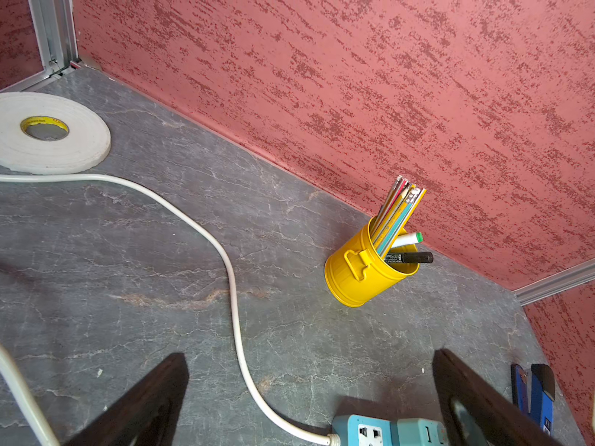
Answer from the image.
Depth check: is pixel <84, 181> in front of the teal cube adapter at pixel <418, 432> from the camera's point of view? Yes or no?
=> no
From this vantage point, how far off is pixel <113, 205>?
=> 31.6 cm
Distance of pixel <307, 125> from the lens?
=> 46.2 cm
